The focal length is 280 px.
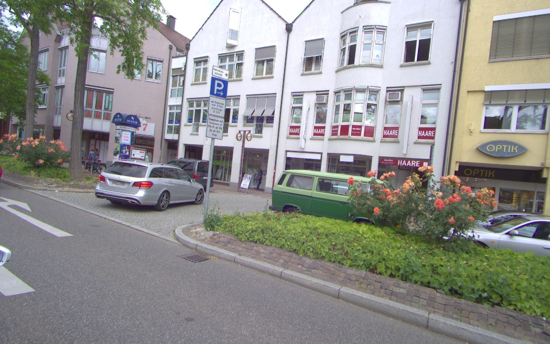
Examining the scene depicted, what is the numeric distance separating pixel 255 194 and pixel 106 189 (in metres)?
11.0

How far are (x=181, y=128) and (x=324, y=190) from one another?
18.2 metres

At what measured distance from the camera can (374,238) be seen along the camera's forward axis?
5.49 meters

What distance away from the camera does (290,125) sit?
64.4ft

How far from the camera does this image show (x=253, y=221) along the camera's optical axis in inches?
248

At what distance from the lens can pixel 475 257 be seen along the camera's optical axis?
15.0 feet

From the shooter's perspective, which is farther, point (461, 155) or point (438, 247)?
point (461, 155)

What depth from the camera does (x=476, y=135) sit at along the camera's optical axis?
46.5 feet

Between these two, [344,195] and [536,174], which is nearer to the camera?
[344,195]

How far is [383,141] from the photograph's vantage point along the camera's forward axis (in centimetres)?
1633

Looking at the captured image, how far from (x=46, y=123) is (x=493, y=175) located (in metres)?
36.6

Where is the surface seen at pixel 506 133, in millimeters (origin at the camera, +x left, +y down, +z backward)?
(-11078, -2148, -13589)

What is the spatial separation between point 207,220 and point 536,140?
1503cm

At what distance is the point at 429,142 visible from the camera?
15.2 meters

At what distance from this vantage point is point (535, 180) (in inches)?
580

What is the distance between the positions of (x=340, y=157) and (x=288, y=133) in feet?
13.6

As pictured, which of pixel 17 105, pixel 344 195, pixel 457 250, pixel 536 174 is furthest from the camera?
pixel 17 105

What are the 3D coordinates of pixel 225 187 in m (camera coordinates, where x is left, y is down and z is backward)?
(3.84, 0.56, -21.44)

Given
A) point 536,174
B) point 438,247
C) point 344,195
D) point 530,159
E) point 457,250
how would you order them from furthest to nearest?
point 536,174, point 530,159, point 344,195, point 438,247, point 457,250

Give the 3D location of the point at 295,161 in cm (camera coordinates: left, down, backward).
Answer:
(-151, -137, -2201)

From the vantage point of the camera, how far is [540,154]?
1292 cm

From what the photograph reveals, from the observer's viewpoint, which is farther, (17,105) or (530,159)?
(17,105)

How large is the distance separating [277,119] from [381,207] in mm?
14696
